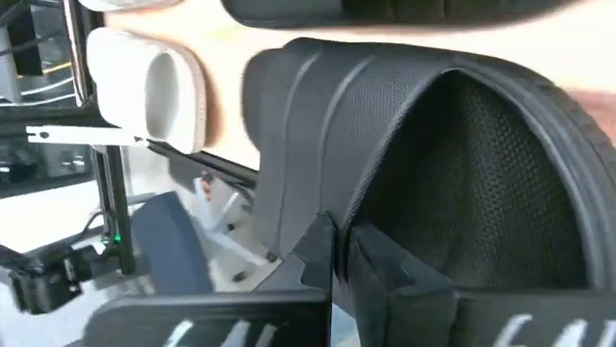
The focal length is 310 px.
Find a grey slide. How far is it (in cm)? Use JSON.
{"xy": [159, 88], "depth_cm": 31.3}
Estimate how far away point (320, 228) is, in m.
0.092
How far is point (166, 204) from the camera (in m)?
1.395
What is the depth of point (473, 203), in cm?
11.0
